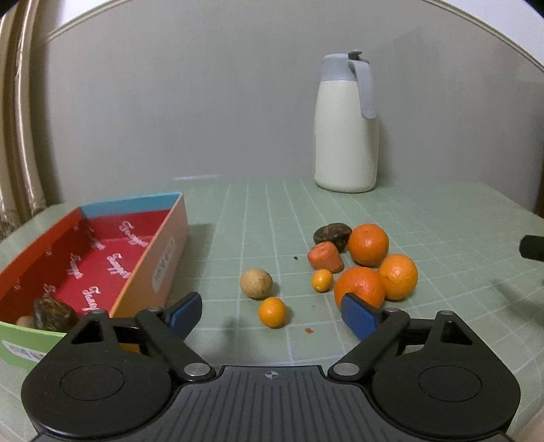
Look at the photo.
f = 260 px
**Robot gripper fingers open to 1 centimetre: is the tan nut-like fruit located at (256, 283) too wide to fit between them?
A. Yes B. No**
A

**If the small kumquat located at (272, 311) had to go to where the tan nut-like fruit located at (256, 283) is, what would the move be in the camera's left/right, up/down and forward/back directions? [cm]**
left 1.3 centimetres, up 1.7 centimetres and forward 2.4 centimetres

